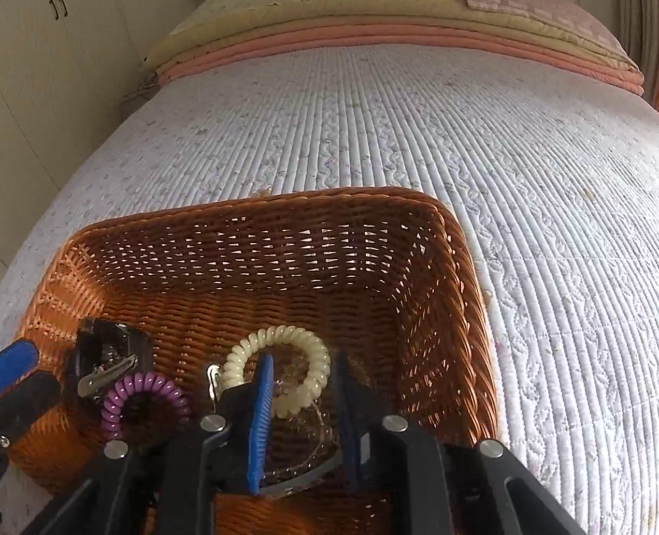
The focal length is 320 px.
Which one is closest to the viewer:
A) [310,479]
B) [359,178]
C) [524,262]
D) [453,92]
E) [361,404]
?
[361,404]

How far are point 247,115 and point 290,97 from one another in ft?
0.265

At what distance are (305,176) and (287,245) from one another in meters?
0.139

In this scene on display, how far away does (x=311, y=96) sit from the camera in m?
0.464

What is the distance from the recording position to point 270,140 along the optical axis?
372 millimetres

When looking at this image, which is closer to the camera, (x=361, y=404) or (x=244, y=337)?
(x=361, y=404)

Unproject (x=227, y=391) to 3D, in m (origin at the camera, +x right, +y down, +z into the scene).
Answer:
(-0.031, 0.038, 0.091)

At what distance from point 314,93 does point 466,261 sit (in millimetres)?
443

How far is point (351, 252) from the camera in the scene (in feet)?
0.627

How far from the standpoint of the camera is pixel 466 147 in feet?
1.058

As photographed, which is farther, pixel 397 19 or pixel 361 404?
pixel 397 19

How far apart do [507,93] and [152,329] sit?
619 mm

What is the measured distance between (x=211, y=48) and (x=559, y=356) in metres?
1.025

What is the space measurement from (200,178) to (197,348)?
22.8cm

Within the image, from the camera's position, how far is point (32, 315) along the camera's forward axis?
15.5 cm

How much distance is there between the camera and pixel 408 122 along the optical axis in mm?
370

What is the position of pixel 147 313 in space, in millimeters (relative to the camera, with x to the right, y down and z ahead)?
(-133, 33, 206)

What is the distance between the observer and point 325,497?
0.124 meters

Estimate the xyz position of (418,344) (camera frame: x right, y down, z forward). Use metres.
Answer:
(0.045, 0.038, 0.154)

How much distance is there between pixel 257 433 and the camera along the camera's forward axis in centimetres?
7.3

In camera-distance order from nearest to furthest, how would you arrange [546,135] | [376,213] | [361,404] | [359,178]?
[361,404]
[376,213]
[359,178]
[546,135]

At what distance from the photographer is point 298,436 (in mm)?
142
